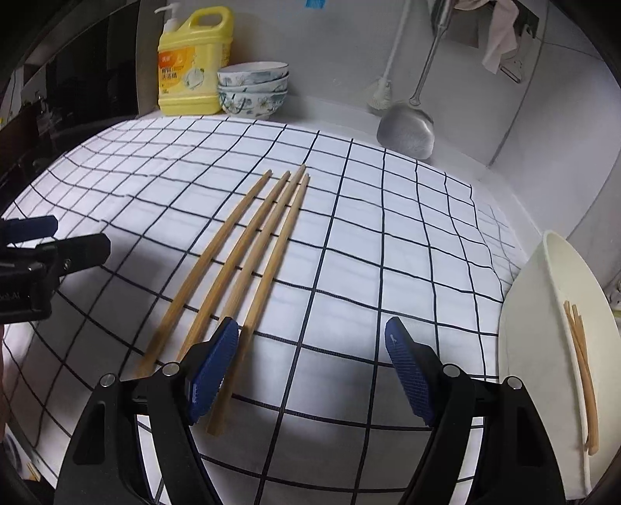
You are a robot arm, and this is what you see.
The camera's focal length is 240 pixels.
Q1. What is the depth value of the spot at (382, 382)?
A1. 12.1 cm

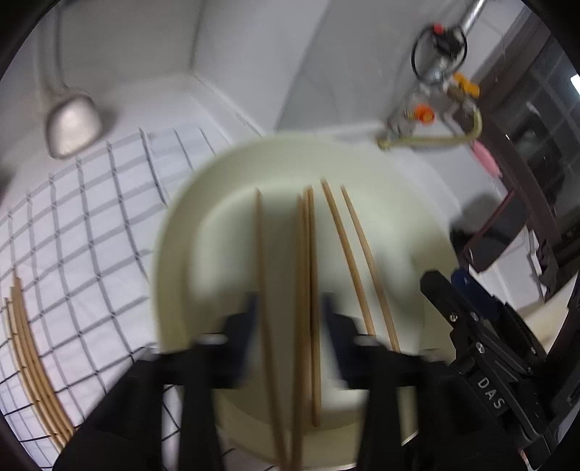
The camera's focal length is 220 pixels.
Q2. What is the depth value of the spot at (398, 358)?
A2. 6.7 cm

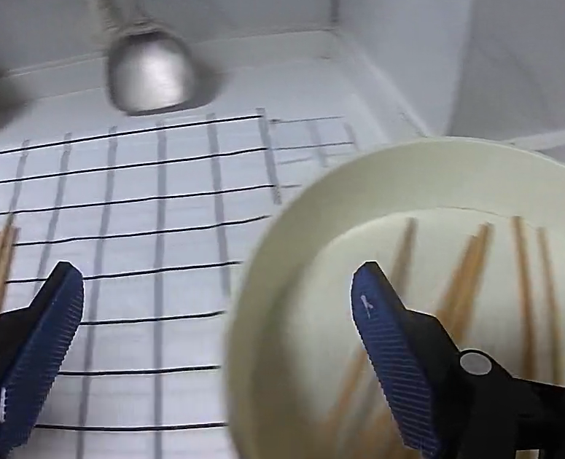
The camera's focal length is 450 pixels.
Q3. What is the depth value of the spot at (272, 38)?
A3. 49.8 cm

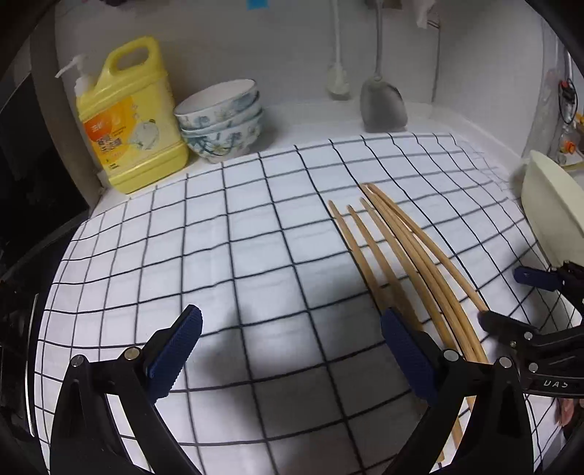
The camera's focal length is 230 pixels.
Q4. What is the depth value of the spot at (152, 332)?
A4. 13.8 cm

